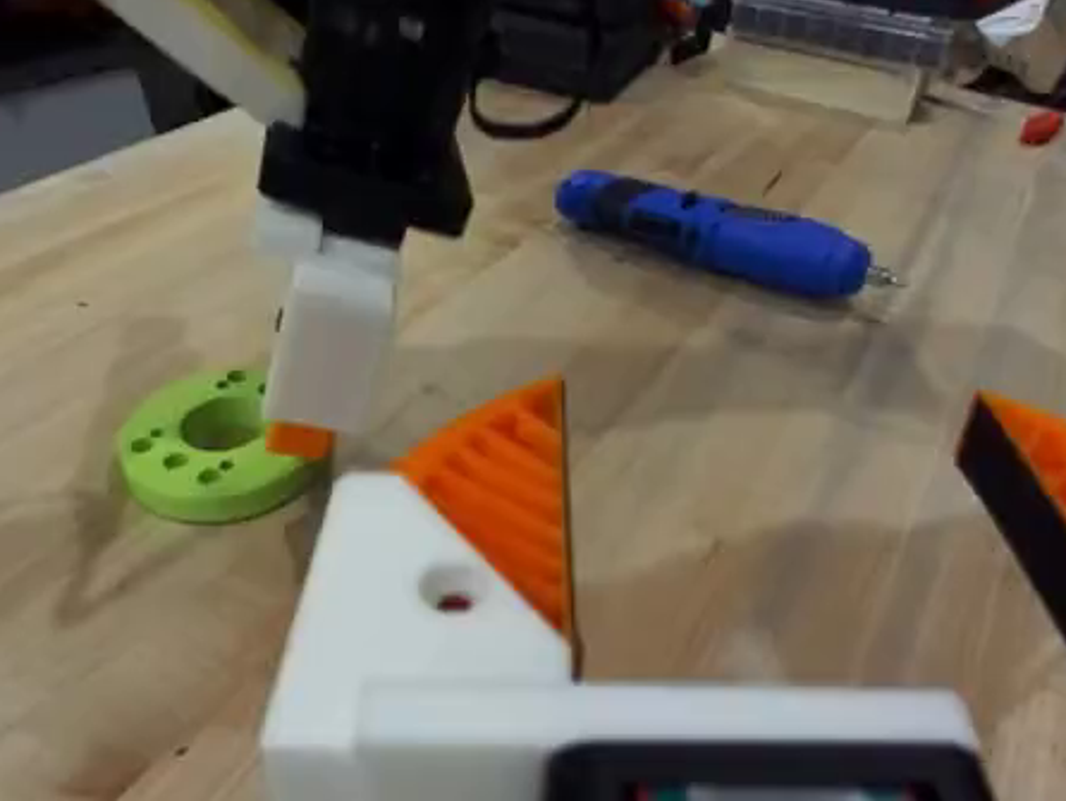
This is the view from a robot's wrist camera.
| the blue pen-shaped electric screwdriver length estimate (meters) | 0.231 |
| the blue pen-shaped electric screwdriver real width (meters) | 0.043 |
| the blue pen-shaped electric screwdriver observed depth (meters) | 0.528 |
